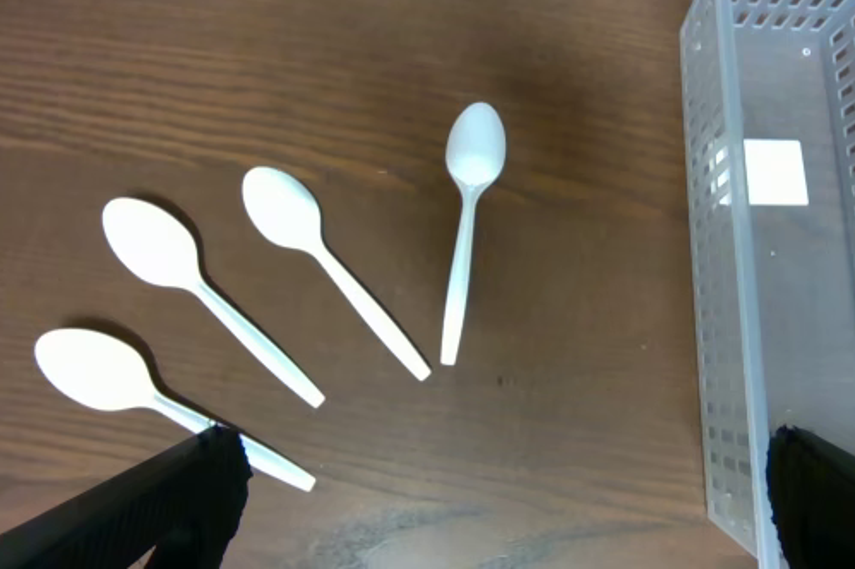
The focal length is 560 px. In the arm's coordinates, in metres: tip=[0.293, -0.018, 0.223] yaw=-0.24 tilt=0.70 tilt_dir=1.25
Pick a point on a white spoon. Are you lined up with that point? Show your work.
White spoon: at (148, 237)
Spot straight below the gripper: (470, 415)
Gap right in the image ~ -0.192 m
Gap up in the image ~ 0.099 m
Image right, in the arm's axes = (cos(yaw), sin(yaw)) = (cos(-0.24), sin(-0.24)) = (0.971, -0.238)
Image up, in the arm's axes = (-sin(yaw), cos(yaw)) = (0.238, 0.971)
Move = gap right * image right + gap up * image up = -0.192 * (0.971, -0.238) + 0.099 * (0.238, 0.971) = (-0.163, 0.142) m
Goal = tip + move = (0.293, -0.018) + (-0.163, 0.142) = (0.130, 0.124) m
Distance to move = sqrt((-0.163)**2 + 0.142**2) = 0.216 m
Lined up (within 0.02 m)? 0.216 >= 0.02, so no
